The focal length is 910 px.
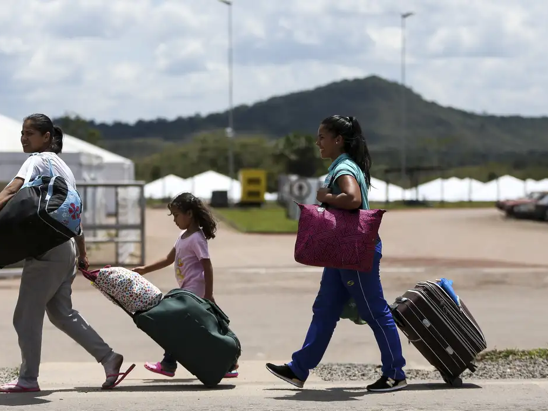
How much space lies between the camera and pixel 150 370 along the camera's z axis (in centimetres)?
673

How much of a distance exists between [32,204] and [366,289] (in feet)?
7.07

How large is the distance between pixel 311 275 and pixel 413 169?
58540 millimetres

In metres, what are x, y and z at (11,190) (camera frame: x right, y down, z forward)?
(-1.62, -0.09, 5.58)

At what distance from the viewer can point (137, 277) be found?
20.1 ft

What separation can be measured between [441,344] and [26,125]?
10.2ft

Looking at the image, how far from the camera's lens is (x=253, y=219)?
39900 millimetres

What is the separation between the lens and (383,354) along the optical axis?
5.98 metres

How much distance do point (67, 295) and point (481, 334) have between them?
9.36ft

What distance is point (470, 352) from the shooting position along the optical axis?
6.18m

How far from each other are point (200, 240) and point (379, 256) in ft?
4.54

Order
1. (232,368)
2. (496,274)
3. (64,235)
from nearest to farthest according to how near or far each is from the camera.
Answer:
(64,235) → (232,368) → (496,274)

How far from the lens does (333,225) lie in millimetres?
5714

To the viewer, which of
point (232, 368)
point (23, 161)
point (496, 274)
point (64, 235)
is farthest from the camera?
point (23, 161)

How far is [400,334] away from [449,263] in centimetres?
986

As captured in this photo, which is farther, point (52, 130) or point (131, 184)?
point (131, 184)

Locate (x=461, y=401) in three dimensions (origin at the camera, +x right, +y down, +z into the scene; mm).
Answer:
(1174, 1223, 5678)

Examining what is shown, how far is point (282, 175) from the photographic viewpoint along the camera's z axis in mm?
62819

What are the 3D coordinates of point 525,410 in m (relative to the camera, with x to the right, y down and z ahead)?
(1.51, 1.22, 5.43)

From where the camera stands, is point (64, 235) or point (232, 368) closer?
point (64, 235)

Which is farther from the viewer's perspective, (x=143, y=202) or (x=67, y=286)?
(x=143, y=202)

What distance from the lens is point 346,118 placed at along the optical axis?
610 centimetres

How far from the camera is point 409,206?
215 feet
